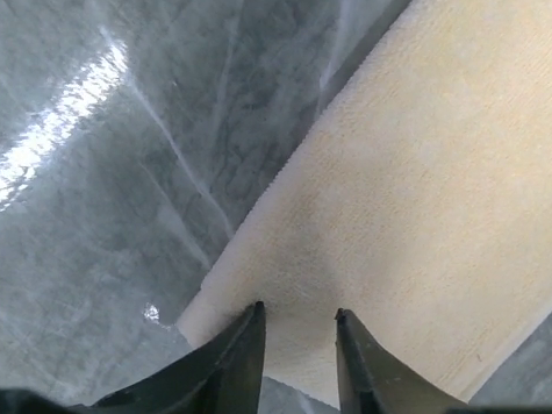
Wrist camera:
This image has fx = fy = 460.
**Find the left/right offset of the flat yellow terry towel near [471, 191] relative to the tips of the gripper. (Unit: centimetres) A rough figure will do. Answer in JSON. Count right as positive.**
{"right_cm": 6}

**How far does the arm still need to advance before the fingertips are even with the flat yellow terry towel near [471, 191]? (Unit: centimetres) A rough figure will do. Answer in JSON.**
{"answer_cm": 3}

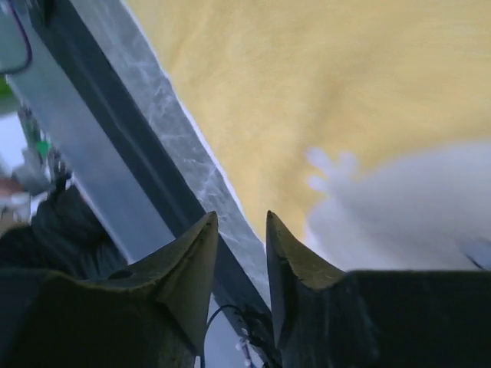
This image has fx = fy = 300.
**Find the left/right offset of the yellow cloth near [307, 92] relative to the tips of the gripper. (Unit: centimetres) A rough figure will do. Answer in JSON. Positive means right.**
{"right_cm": 3}

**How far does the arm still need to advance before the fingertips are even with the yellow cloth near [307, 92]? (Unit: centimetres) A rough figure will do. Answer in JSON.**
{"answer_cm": 5}

